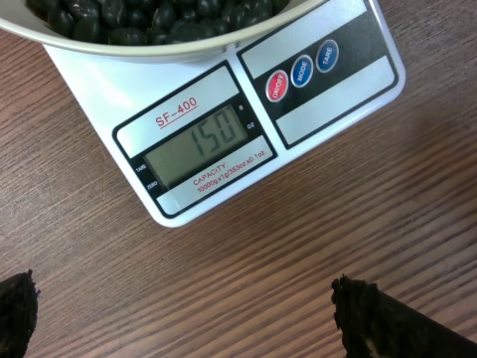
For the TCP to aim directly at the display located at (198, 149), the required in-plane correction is 0.3cm to the right and 1.3cm up.
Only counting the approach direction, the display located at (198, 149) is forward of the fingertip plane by 8.4cm.
